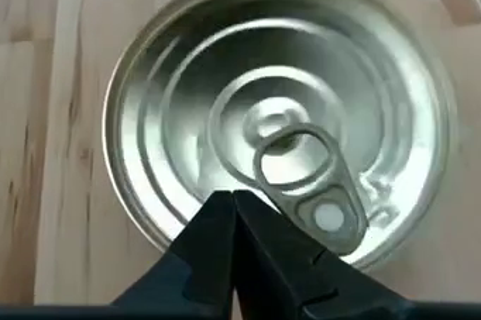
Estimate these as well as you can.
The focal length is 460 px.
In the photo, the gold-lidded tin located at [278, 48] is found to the right of the gripper.
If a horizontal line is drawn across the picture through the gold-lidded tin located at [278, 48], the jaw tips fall below it.
